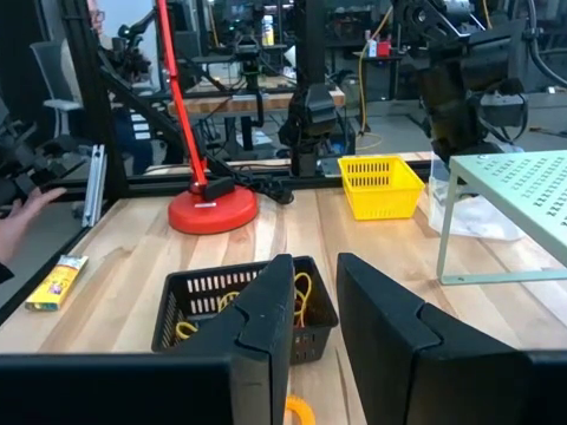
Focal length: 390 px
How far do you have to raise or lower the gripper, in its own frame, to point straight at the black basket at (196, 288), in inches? 6.5 down
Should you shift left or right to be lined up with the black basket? left
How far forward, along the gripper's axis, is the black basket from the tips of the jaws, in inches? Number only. 10.0
